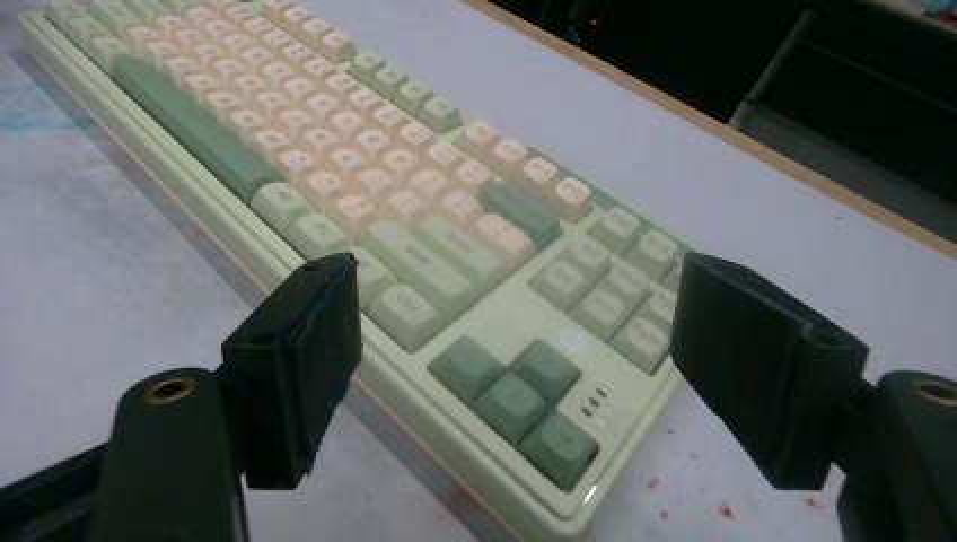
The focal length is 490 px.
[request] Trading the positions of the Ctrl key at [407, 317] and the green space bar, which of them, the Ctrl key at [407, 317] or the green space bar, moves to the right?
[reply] The green space bar
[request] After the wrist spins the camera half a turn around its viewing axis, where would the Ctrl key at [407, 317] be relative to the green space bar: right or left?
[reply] Left
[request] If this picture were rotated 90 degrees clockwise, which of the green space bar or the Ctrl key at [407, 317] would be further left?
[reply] The Ctrl key
